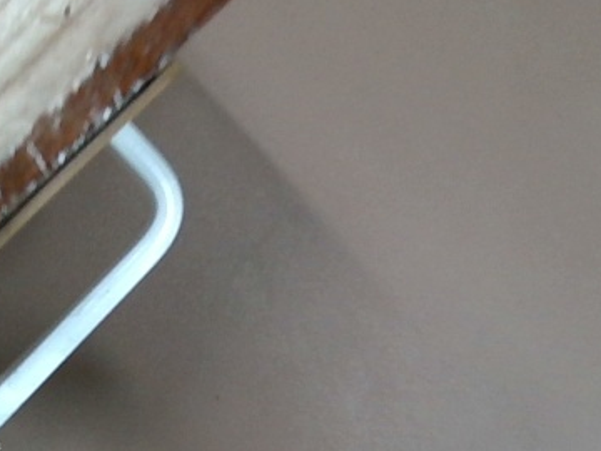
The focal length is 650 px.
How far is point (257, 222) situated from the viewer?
1.092 ft

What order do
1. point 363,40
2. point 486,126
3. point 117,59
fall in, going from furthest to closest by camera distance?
point 486,126 > point 363,40 > point 117,59

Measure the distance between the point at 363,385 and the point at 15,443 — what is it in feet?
0.588

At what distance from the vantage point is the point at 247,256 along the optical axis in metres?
0.330

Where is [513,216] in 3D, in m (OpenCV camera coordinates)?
(0.126, -0.005, 0.391)

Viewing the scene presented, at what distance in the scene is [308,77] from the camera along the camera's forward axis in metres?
0.346

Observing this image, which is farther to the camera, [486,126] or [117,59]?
[486,126]

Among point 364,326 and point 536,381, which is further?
point 536,381

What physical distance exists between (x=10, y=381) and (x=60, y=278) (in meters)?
0.053

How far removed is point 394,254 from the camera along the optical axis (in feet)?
1.184

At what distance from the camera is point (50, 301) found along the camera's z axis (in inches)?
11.57

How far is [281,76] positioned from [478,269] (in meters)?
0.157

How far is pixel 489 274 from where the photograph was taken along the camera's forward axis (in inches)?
15.09

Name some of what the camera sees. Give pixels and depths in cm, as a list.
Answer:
- handle (72, 334): 29.6 cm

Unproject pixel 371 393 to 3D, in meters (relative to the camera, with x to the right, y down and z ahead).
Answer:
(0.039, 0.093, 0.352)

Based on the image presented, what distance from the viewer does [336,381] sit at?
1.131 feet

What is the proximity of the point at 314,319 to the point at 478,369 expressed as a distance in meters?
0.109

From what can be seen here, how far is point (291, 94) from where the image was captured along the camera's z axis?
34.3cm
